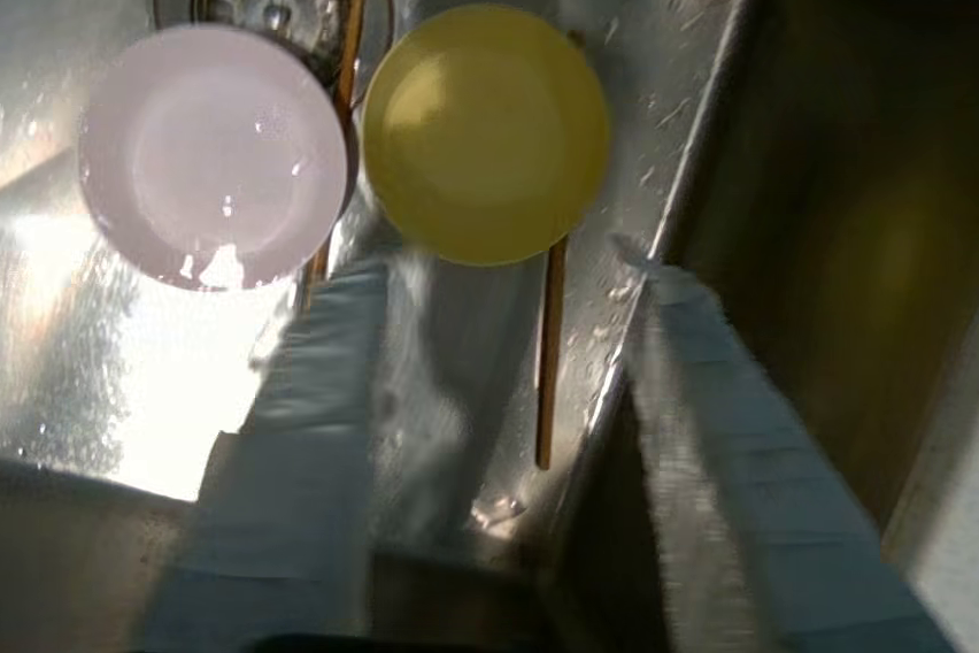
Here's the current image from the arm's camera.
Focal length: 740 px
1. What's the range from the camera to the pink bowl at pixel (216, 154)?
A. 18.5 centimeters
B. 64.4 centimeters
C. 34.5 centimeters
C.
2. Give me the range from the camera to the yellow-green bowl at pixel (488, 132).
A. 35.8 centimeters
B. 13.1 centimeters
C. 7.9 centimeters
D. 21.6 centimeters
A.
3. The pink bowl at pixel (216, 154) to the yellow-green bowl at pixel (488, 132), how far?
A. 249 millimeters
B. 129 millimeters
B.
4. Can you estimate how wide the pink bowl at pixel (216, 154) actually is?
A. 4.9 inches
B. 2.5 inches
A.
